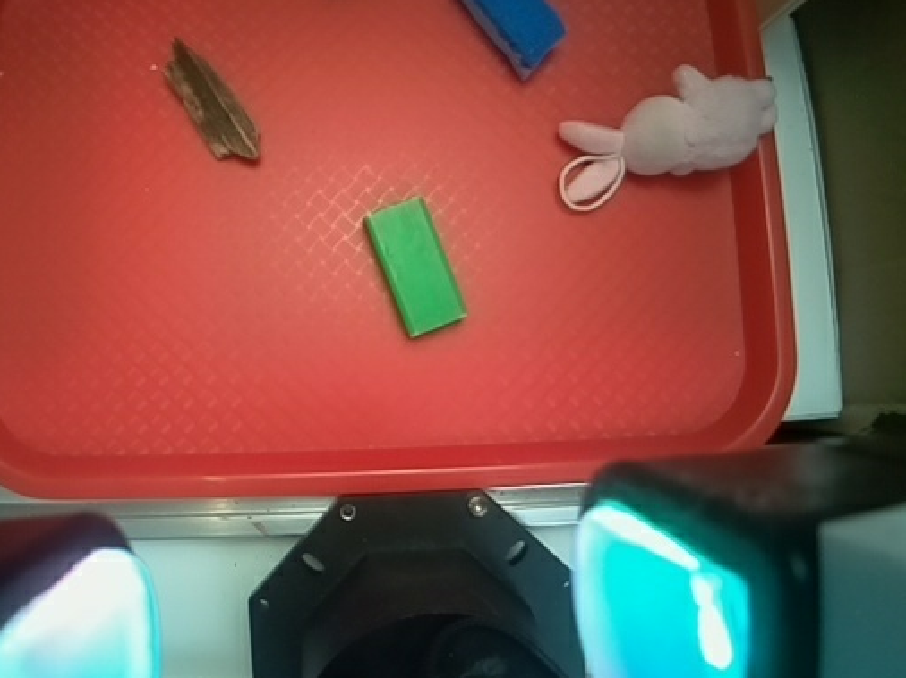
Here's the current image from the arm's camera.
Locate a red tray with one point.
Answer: (183, 367)
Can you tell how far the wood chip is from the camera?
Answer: 275 mm
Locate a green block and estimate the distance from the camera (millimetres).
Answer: (412, 267), 267 mm
